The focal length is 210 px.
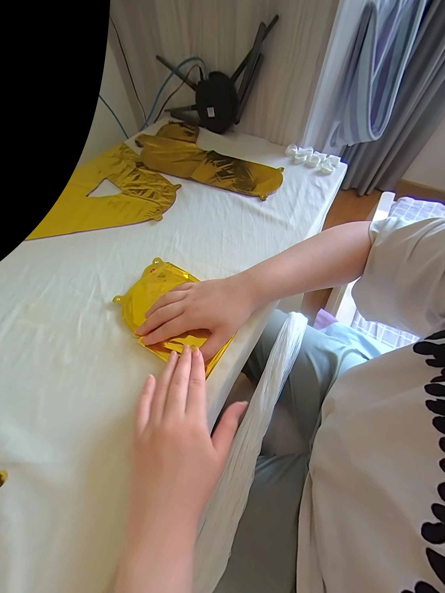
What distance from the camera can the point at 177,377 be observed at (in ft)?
0.765

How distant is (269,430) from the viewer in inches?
19.67

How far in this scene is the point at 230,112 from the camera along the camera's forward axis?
521 millimetres

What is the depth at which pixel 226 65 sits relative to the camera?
48.4 centimetres

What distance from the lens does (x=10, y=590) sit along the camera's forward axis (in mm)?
180

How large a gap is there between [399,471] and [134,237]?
1.605 feet

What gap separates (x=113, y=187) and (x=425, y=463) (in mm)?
656

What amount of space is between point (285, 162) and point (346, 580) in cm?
69.0

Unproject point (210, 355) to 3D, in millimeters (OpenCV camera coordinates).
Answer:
(-15, 75, 265)

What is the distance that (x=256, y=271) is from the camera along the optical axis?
0.958 feet

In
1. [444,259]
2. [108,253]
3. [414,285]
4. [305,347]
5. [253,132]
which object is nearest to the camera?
[444,259]

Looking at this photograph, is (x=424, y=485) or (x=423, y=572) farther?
(x=424, y=485)

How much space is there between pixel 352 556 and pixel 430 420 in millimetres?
170

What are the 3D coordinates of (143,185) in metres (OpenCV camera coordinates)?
(-0.176, -0.246, 0.464)

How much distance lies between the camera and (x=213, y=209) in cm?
42.7

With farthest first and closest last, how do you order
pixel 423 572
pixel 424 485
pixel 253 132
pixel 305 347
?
1. pixel 253 132
2. pixel 305 347
3. pixel 424 485
4. pixel 423 572

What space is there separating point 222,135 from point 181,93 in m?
0.152

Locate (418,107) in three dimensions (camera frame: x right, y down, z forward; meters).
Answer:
(0.937, -0.902, 0.995)

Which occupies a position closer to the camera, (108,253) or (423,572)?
(423,572)

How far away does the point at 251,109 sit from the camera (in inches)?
20.29

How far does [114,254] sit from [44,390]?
0.223 m

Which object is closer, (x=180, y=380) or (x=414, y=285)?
(x=180, y=380)

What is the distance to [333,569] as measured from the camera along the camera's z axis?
237 millimetres
